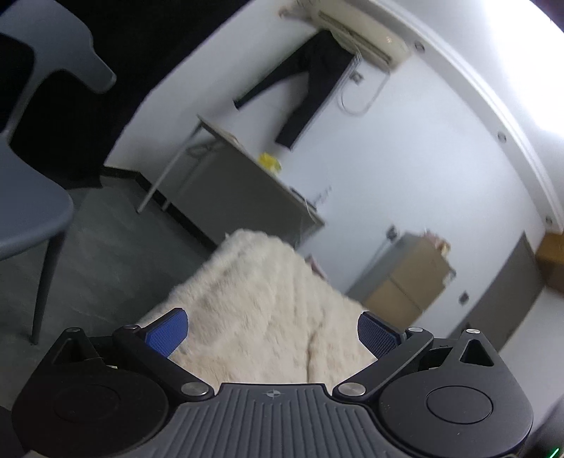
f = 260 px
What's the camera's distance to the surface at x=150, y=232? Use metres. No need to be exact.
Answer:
1.56
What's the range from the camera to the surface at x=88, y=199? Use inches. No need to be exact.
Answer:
50
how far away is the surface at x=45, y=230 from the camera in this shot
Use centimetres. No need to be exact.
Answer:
30
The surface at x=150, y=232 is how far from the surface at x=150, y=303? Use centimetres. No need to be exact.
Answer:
64
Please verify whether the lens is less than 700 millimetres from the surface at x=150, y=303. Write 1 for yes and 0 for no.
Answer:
0
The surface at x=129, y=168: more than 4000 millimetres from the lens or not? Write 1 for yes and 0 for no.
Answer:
0
